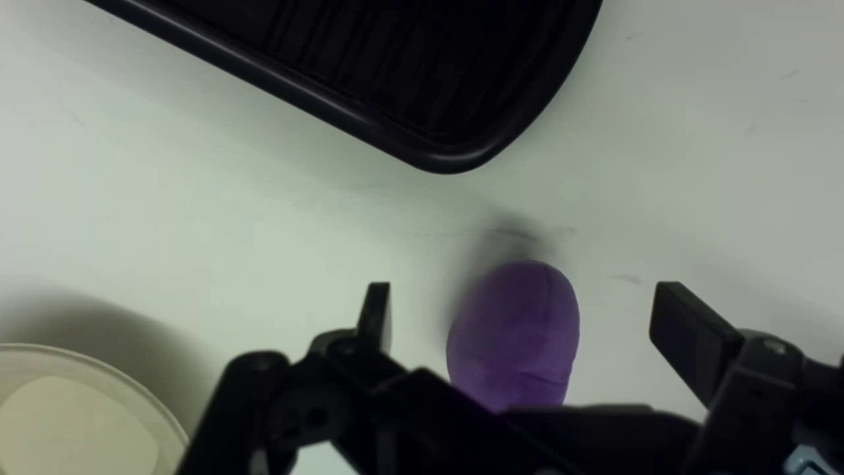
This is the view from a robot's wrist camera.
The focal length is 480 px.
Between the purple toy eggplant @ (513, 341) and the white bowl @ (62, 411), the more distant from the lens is the white bowl.
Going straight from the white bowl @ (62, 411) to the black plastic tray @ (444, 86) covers 28 cm.
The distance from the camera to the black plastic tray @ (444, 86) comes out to 24 cm.
